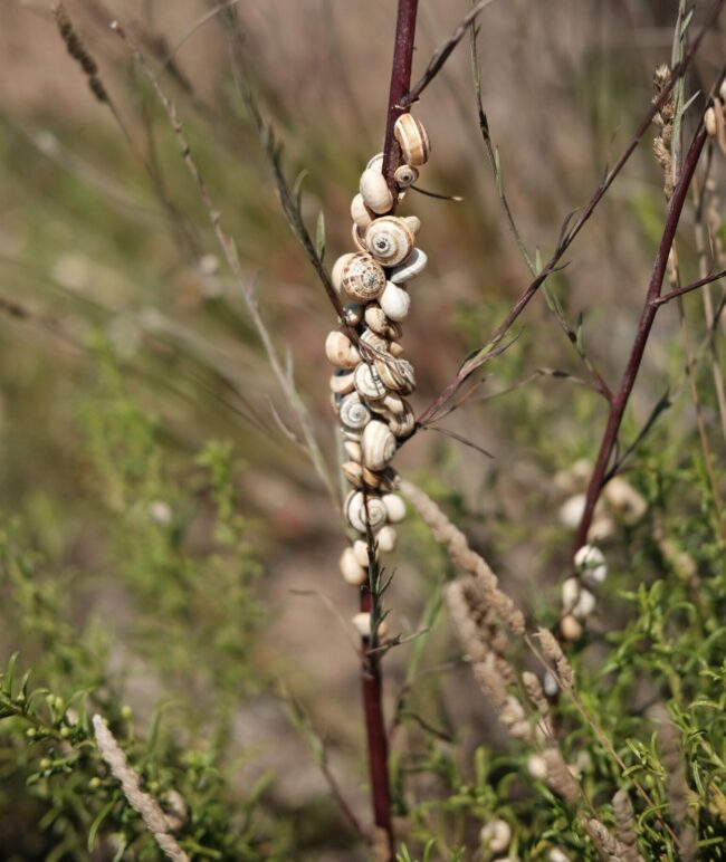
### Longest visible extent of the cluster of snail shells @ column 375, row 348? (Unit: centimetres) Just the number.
13.3

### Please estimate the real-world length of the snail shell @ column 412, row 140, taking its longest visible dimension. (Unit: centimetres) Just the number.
1.4

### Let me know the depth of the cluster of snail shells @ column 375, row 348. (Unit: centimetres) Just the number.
39.7

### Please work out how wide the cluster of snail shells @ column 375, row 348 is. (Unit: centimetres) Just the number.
2.2

